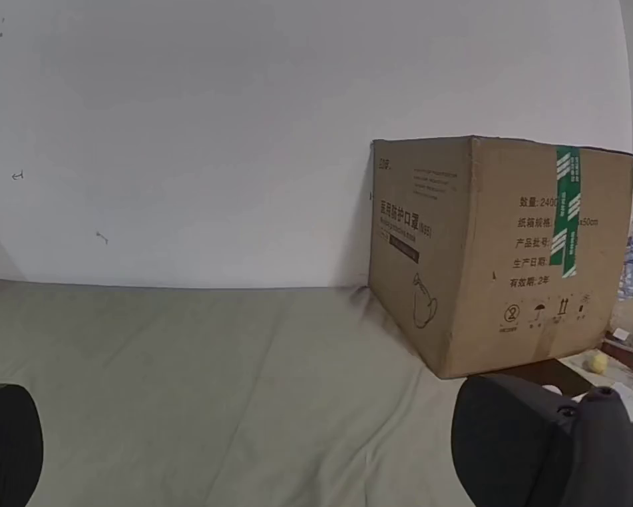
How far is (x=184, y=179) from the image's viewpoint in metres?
1.15

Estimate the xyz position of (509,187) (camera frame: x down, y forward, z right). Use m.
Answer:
(-0.116, 0.682, 0.381)

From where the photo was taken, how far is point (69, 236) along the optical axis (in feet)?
3.68

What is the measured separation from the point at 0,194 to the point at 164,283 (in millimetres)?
714

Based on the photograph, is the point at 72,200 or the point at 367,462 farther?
the point at 72,200

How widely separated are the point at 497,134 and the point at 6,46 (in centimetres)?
184.5

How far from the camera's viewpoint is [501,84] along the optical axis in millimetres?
1235

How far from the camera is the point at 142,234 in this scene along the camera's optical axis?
1.17 metres

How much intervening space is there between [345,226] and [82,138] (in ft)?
3.11

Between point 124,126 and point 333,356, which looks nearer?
point 333,356

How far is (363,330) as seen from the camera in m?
0.99

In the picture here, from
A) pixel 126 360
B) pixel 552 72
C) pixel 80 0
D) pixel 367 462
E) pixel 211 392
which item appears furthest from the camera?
pixel 552 72

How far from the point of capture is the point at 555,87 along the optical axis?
1.27m

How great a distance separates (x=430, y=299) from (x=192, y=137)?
2.790ft

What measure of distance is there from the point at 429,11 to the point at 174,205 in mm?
1121

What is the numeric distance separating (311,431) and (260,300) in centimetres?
60.2

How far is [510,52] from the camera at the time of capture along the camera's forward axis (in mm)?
1209

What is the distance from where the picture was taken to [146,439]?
1.723 feet

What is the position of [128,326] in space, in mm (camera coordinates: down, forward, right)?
(201, 897, -480)

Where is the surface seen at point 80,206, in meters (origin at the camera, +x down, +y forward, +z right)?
(-0.147, 1.104, -0.796)

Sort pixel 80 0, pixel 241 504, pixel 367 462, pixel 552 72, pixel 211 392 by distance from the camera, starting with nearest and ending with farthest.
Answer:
pixel 241 504 → pixel 367 462 → pixel 211 392 → pixel 80 0 → pixel 552 72

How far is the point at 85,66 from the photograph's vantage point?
38.75 inches

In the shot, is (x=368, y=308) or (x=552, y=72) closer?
(x=368, y=308)
